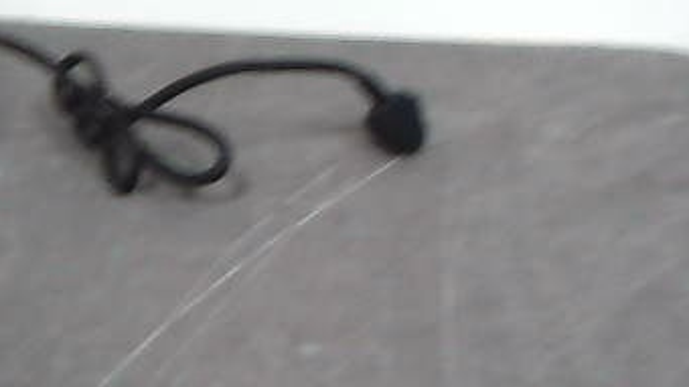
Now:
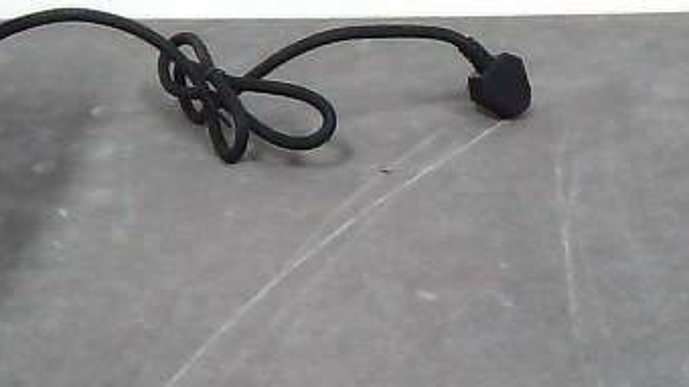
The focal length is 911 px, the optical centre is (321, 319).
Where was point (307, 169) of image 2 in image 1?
[199, 203]
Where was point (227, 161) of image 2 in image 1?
[119, 191]
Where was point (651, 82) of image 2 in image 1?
[542, 120]
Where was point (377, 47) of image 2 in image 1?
[280, 68]
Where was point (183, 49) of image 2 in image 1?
[77, 70]
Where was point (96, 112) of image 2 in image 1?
out of view
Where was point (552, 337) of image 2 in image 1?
out of view
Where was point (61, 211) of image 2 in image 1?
out of view
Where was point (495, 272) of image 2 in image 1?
[377, 325]
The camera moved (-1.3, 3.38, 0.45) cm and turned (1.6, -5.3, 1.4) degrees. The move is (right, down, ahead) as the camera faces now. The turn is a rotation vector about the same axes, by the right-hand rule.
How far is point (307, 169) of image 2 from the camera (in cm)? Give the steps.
In image 1: (199, 203)
Lens distortion: small
With the camera's turn undone = (199, 203) rotated by (-1.6, 5.3, -1.4) degrees = (282, 232)
Parallax in y = 232 - 169 = 63 px
Pixels from centre = 232 - 319 = -87 px
Depth = (focal length * move down - pixels from centre * move ahead) / parallax = (911 * 3.38 - (-87) * 0.45) / 63 = (3079.18 - (-39.15)) / 63 = 3118.33 / 63 = 49.5 cm
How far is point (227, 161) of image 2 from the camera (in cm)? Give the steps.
In image 1: (119, 191)
Lens distortion: small
With the camera's turn undone = (119, 191) rotated by (-1.6, 5.3, -1.4) degrees = (204, 223)
Parallax in y = 223 - 161 = 62 px
Pixels from centre = 223 - 319 = -96 px
Depth = (focal length * move down - pixels from centre * move ahead) / parallax = (911 * 3.38 - (-96) * 0.45) / 62 = (3079.18 - (-43.2)) / 62 = 3122.38 / 62 = 50.4 cm
